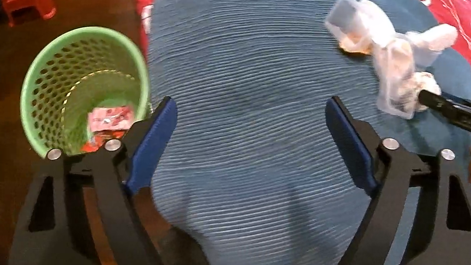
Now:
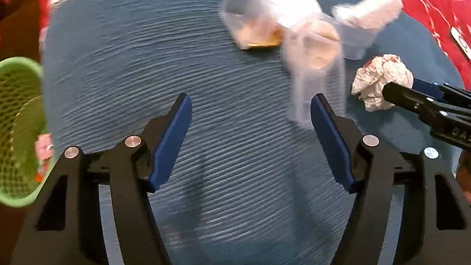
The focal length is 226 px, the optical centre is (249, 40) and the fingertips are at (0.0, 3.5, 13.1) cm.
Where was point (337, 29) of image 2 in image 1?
[412, 48]
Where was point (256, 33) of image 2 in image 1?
[355, 42]
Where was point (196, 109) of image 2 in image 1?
[315, 91]
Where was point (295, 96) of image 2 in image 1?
[382, 93]
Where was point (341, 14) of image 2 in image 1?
[412, 38]
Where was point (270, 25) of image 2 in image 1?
[367, 38]
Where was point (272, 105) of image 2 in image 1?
[366, 96]
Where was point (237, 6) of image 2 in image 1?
[340, 20]
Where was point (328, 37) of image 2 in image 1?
[407, 52]
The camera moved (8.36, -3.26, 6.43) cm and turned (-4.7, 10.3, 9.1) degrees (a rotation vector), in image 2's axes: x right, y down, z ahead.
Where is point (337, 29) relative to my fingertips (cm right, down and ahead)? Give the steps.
Match in image 1: (412, 48)
Lens distortion: too large to triangulate
Estimated depth ≈ 23.2 cm
Right of the camera ≈ 9.6 cm
Down from the camera ≈ -1.1 cm
From the fingertips = (right, down, depth) − fingertips = (9.6, -1.1, 23.2) − (0.0, 3.5, 13.1) = (9.6, -4.6, 10.1) cm
Between the fingers? no
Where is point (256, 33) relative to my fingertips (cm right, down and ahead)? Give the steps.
Match in image 1: (355, 42)
Lens distortion: too large to triangulate
Estimated depth ≈ 24.8 cm
Right of the camera = (x − centre x) × depth / focal length = (256 − 249) × 24.8 / 226 = 0.8 cm
Down from the camera = (y − centre y) × depth / focal length = (33 − 40) × 24.8 / 226 = -0.8 cm
From the fingertips = (right, down, depth) − fingertips = (0.8, -0.8, 24.8) − (0.0, 3.5, 13.1) = (0.8, -4.3, 11.7) cm
Between the fingers? no
